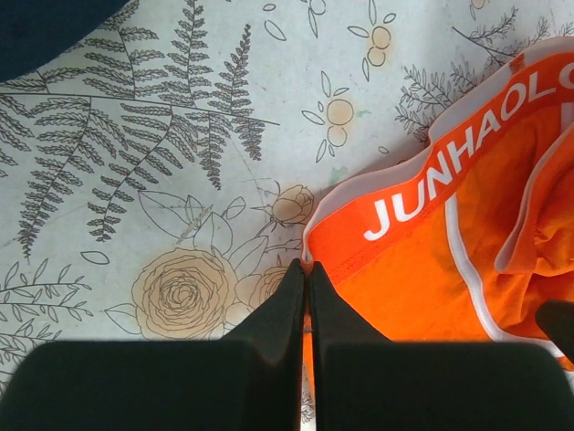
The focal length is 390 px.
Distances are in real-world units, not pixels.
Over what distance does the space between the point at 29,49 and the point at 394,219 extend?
0.140 m

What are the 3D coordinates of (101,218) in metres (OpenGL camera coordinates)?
(-0.064, -0.001, -0.142)

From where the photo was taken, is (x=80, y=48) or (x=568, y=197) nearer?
(x=80, y=48)

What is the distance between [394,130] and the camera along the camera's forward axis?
0.178 m

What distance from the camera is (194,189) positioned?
0.496ft

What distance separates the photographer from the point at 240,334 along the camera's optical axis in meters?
0.083

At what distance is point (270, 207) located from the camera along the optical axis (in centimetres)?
16.4

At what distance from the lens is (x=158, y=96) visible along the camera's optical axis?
0.140 metres

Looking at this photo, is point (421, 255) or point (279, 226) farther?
point (421, 255)

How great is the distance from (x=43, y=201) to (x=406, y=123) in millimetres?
148

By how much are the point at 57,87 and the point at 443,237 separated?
0.173 meters

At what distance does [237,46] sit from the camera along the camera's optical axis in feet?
0.477

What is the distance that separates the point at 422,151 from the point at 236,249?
0.305 feet

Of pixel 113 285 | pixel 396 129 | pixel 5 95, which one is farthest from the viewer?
pixel 396 129

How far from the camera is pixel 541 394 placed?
30mm

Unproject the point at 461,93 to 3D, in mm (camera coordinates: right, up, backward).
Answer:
(86, 60, -188)

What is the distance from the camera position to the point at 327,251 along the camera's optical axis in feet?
0.516

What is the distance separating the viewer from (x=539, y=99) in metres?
0.187

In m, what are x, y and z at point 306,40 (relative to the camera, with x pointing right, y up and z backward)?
(0.008, 0.069, -0.154)

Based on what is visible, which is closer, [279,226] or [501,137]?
[279,226]

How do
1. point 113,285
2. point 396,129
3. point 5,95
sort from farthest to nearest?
point 396,129
point 113,285
point 5,95

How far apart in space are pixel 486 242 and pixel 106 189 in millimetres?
184

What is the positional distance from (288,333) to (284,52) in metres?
0.112
